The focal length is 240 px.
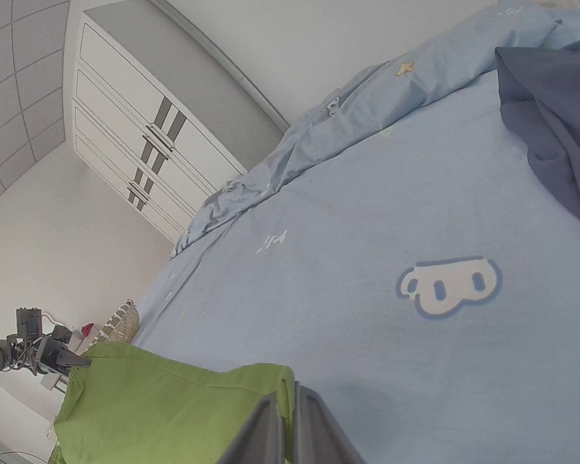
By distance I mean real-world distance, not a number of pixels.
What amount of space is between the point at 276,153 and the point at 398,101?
13.56 inches

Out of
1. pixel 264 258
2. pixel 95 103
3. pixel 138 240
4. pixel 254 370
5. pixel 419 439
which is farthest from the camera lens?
pixel 138 240

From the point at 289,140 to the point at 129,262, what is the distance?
317.7 centimetres

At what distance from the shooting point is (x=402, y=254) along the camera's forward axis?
0.141m

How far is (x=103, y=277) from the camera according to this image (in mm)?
2631

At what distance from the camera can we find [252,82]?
146.4 cm

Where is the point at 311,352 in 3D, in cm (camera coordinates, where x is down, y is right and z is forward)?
(7.0, 1.3, 12.8)

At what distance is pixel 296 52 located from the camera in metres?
1.238

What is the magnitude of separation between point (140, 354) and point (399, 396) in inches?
12.00

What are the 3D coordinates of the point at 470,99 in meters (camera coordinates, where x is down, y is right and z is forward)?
(-0.170, 0.220, 0.238)

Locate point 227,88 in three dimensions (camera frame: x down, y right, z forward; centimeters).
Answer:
(-92.3, -38.4, 140.8)

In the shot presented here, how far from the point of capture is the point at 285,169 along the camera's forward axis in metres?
0.514

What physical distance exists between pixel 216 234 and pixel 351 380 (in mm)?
646

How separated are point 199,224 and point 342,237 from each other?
0.819m

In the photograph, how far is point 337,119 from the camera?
439 mm

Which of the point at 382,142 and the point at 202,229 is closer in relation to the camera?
the point at 382,142

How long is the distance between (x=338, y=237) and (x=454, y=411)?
16.0 centimetres

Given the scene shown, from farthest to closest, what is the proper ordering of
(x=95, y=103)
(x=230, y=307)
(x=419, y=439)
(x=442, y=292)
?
(x=95, y=103), (x=230, y=307), (x=442, y=292), (x=419, y=439)

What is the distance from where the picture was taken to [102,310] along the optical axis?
2.527 metres

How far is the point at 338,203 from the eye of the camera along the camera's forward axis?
264 millimetres

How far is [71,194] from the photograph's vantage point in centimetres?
261.2
